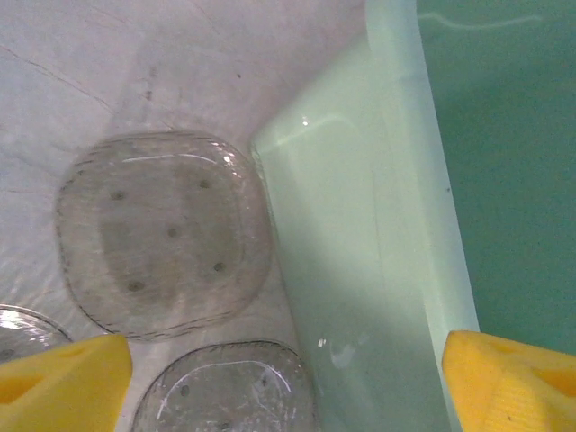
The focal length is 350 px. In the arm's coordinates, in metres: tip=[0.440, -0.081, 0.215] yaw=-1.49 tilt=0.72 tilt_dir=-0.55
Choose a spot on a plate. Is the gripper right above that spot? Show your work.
Plate: at (166, 234)
Where the gripper would land: (166, 291)
Offset right in the picture: about -0.001 m
Offset up in the picture: about 0.042 m
Picture right, in the arm's axes = (cos(yaw), sin(yaw)) = (cos(-1.49), sin(-1.49)) = (0.081, -0.997)
Picture up, in the arm's axes = (-sin(yaw), cos(yaw)) = (0.997, 0.081)
Move = offset right * picture right + offset up * picture up = -0.001 * (0.081, -0.997) + 0.042 * (0.997, 0.081) = (0.042, 0.004) m
Target = tip + move = (0.440, -0.081) + (0.042, 0.004) = (0.482, -0.077) m
Length of the move = sqrt(0.042^2 + 0.004^2) = 0.042 m
Lined up (within 0.02 m)? 0.042 >= 0.02, so no
